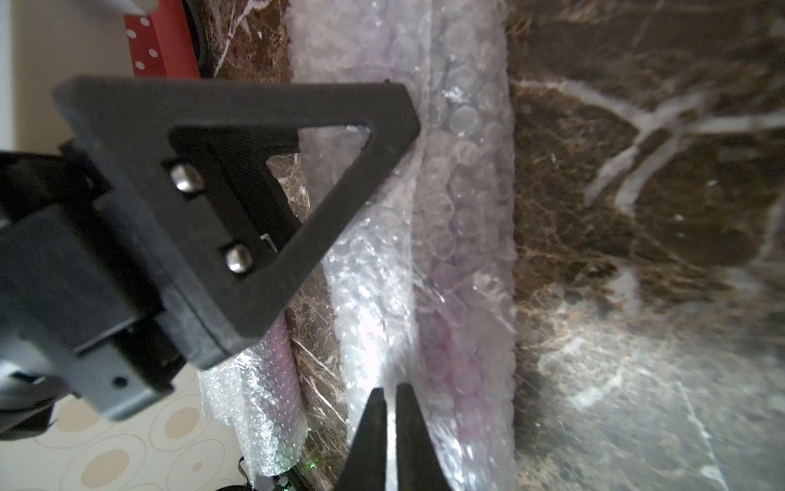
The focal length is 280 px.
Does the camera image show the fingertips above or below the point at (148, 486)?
above
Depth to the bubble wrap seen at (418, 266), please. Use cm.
8.6 cm
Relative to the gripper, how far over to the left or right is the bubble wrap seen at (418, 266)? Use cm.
0.8 cm right
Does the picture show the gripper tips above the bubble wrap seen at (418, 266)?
no
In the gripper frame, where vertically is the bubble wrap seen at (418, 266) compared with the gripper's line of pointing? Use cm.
4.4 cm up
